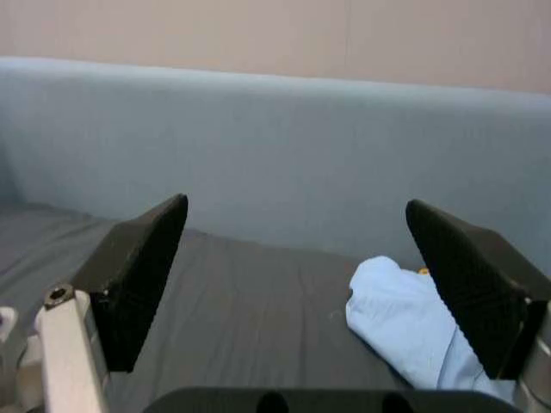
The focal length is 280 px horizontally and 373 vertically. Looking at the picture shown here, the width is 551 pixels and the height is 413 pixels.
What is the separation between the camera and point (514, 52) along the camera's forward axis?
78.7cm

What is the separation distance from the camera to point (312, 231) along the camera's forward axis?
83.6cm

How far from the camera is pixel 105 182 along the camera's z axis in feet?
2.993

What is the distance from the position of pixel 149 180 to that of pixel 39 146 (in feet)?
1.317

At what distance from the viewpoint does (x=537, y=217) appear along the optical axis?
73.3cm

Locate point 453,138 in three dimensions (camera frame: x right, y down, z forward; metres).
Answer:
(0.472, -0.137, 0.730)

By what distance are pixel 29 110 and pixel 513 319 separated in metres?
1.222

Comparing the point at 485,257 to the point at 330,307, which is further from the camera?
the point at 330,307

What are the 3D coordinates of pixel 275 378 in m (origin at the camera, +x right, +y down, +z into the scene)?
(0.003, 0.192, 0.419)

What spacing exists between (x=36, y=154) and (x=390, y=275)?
1123 millimetres

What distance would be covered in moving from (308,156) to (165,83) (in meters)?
0.453

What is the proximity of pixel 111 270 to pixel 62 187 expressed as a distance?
1.095m

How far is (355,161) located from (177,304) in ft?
1.748

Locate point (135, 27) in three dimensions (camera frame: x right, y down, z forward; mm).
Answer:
(-464, -455, 925)

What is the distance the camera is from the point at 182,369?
42.8 centimetres

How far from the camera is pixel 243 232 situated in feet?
2.860

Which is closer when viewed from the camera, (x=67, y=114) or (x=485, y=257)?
(x=485, y=257)

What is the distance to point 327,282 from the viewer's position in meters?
0.621

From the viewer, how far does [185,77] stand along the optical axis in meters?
0.822

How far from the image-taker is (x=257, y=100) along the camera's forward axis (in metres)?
0.787

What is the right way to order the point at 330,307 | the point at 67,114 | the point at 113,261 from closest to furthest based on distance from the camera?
the point at 113,261 < the point at 330,307 < the point at 67,114

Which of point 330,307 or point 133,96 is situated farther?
point 133,96

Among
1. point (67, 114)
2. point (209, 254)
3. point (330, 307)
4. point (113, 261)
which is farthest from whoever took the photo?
point (67, 114)
